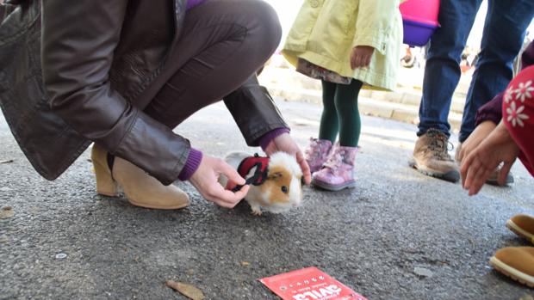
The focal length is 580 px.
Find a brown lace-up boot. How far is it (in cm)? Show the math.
Location: (434, 156)
Edges: (421, 136), (450, 181)
Span in pixels = sqrt((450 - 421)^2 + (181 - 136)^2) = 54 px
Physical span ≈ 18.7 cm
Distance = focal length * physical span / span in pixels = 580 * 18.7 / 54 = 200.9 cm
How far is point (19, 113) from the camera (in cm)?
112.9
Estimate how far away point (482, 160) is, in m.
1.211
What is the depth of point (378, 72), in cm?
165.2
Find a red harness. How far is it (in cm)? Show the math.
Location: (257, 173)
Edges: (231, 189), (268, 157)
Span in pixels = sqrt((268 - 231)^2 + (189 - 157)^2) = 49 px
Physical span ≈ 11.3 cm
Distance = focal length * physical span / span in pixels = 580 * 11.3 / 49 = 133.8 cm
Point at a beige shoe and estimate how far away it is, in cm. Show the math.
Location: (134, 184)
Edges: (93, 164), (185, 206)
Span in pixels = sqrt((185 - 93)^2 + (206 - 164)^2) = 101 px
Physical span ≈ 23.2 cm
Distance = focal length * physical span / span in pixels = 580 * 23.2 / 101 = 133.2 cm
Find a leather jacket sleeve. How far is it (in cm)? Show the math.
Location: (254, 111)
Edges: (242, 85), (264, 133)
Span in pixels = sqrt((264 - 242)^2 + (133 - 85)^2) = 53 px
Physical span ≈ 12.9 cm
Distance = focal length * physical span / span in pixels = 580 * 12.9 / 53 = 141.2 cm
